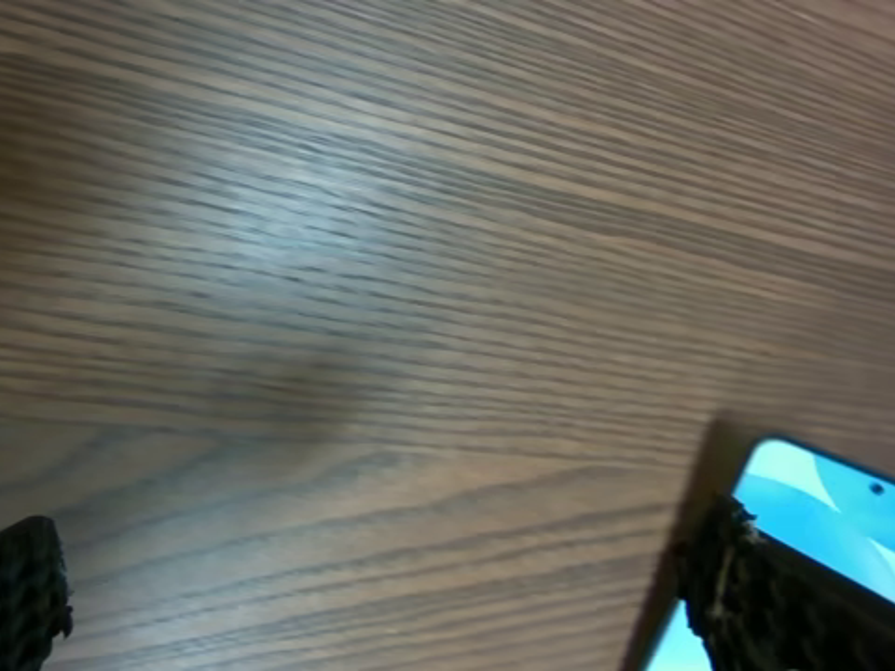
Let me know the depth of the phone seen at (815, 519). Use cm.
23.8cm
Is the phone seen at (815, 519) to the gripper's left or to its right?
right
